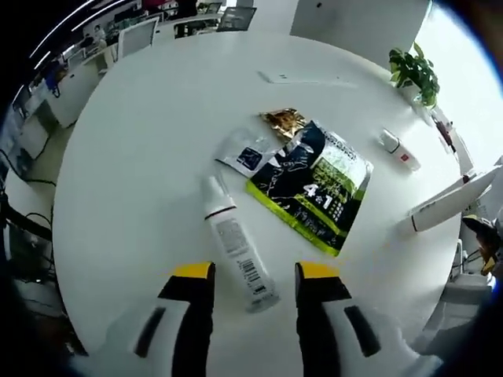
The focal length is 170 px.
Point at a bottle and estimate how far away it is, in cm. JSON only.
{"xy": [233, 239], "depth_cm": 11.6}
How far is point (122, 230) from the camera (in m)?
0.130
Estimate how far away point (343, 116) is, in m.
0.250
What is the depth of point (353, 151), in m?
0.210
